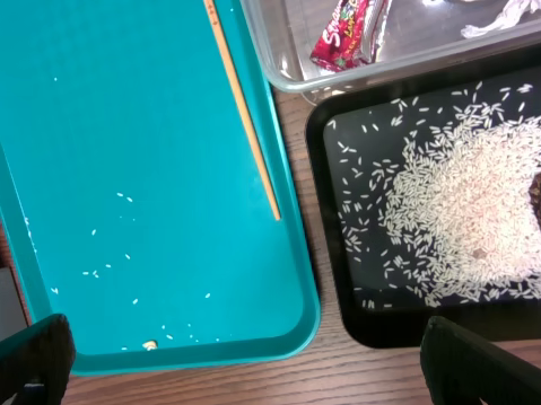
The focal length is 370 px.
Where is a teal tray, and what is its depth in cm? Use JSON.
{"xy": [92, 77], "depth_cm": 33.7}
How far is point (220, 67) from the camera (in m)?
0.303
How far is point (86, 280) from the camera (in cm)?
37.5
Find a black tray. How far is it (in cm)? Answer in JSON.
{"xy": [508, 319], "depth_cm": 26.7}
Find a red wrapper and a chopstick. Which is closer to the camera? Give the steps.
Red wrapper: pixel (340, 54), depth ≈ 26.3 cm
Chopstick: pixel (229, 67), depth ≈ 29.9 cm
Comparison: 26.3 < 29.9
Closer: red wrapper
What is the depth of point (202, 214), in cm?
32.8
